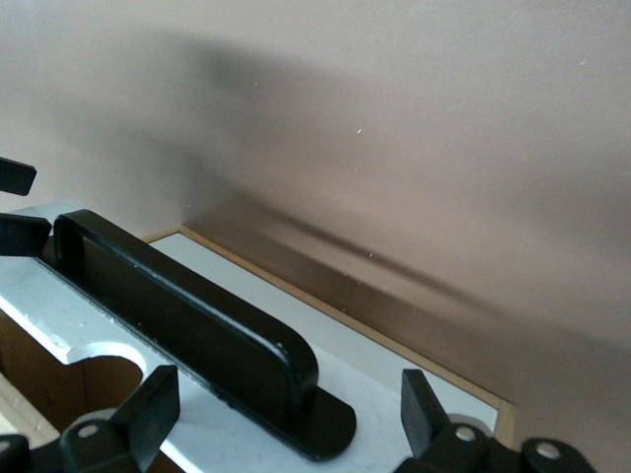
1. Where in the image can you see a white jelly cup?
I can't tell, because I don't see any white jelly cup.
2. Can you see a panel? Write 1 for yes and 0 for no.
1
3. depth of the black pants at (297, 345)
I can't tell, because I don't see any black pants.
4. I'd like to know which is nearer the camera: the point at (49, 249) or the point at (70, 115).
the point at (49, 249)
5. the depth at the point at (442, 252)?
10.2 in
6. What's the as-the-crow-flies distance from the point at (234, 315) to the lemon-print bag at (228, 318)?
I don't see a lemon-print bag.
